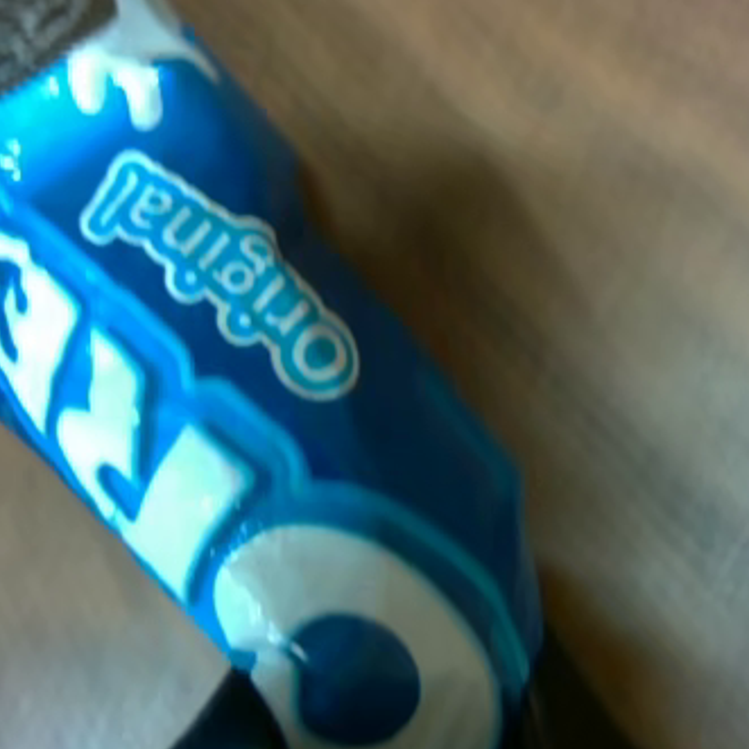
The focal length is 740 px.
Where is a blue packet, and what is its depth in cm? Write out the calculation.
Position in the image: (46, 164)
Opposite edges: (15, 427), (300, 190)
Apparent size = √((300 - 15)² + (427 - 190)²) = 371 px
Actual size ≈ 3.8 cm
Depth = focal length × actual size / apparent size = 740 × 3.8 / 371 = 7.6 cm
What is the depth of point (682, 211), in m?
0.100
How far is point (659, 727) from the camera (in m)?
0.096
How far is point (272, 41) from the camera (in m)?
0.110
